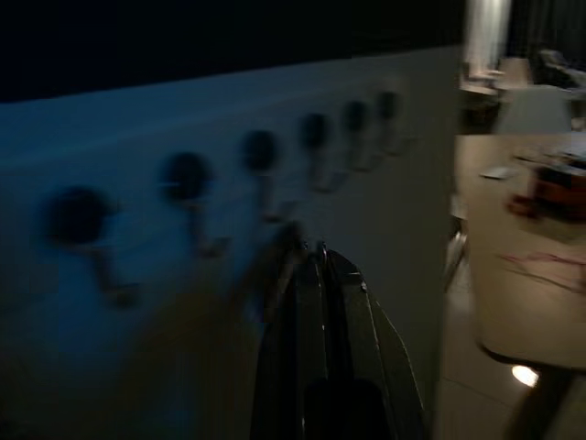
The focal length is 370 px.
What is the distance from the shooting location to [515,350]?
1.367 ft

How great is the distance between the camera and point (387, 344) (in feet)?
0.244

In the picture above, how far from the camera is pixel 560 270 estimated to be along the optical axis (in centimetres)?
53.8

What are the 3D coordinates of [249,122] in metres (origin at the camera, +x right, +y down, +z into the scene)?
(-0.017, -0.038, 0.138)

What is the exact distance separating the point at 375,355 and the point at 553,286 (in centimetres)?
56.2

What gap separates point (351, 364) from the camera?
0.069 meters

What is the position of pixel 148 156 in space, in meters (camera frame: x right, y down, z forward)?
(-0.044, -0.020, 0.109)

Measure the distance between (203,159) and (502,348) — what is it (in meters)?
0.435

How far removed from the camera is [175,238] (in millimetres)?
117

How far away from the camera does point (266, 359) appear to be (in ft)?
0.247

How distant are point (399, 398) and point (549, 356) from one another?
45.9 centimetres

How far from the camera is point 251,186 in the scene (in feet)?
0.463

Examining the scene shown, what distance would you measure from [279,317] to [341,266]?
22 mm

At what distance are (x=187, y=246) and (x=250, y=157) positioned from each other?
1.67 inches

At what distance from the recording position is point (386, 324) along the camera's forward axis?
0.079 metres

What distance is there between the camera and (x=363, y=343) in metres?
0.073

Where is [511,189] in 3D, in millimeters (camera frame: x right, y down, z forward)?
(486, -77, 804)
